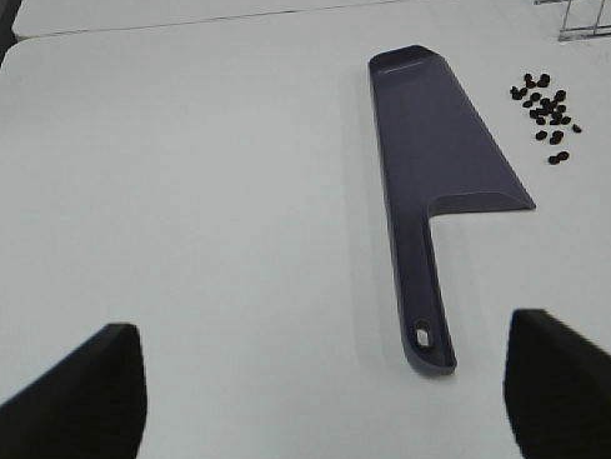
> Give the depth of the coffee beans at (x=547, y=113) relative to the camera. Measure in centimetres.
around 51.0 centimetres
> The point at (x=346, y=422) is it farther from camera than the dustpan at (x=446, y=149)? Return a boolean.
false
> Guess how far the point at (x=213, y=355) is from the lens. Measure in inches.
around 15.5 inches
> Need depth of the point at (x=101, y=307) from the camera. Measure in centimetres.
around 41.9 centimetres
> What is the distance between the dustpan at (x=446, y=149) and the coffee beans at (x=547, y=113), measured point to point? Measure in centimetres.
around 9.9 centimetres
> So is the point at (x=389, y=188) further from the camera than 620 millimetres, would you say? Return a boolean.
false
